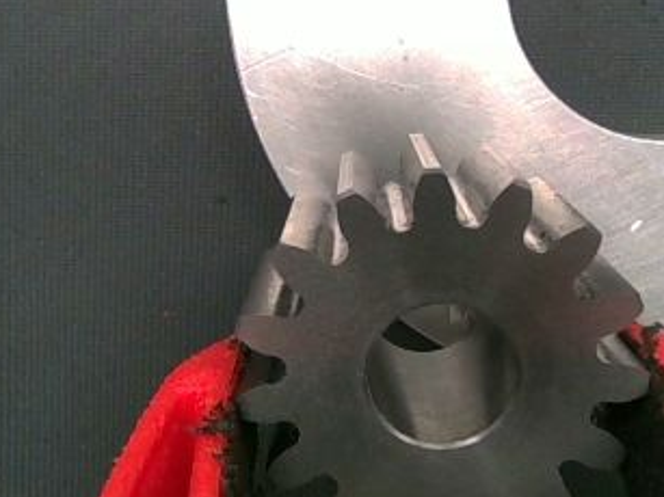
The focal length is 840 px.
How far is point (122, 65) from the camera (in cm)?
13.7
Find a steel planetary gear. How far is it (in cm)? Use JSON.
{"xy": [414, 383], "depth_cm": 9.3}
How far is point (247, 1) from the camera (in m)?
0.13
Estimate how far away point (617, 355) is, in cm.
8.4
